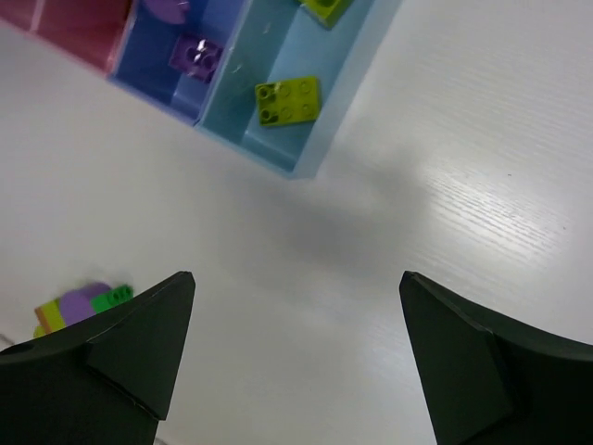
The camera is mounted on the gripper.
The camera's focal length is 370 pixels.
- From the camera's point of view, which way should the gripper move to get away from the purple brick at pixel [196, 56], left or right?
- right
- With the least rotation, the arm should get the narrow pink bin at pixel [85, 28] off the edge of the image. Should the camera yaw left or right?
- right
